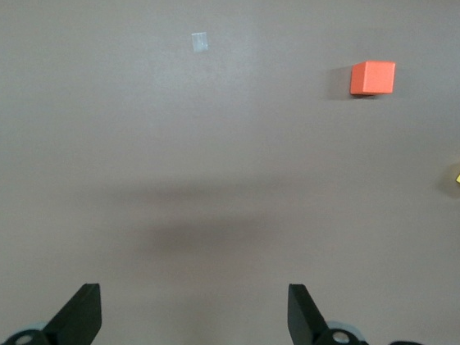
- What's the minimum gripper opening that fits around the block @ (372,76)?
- 6.3 cm
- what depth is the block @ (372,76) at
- 50.3 cm
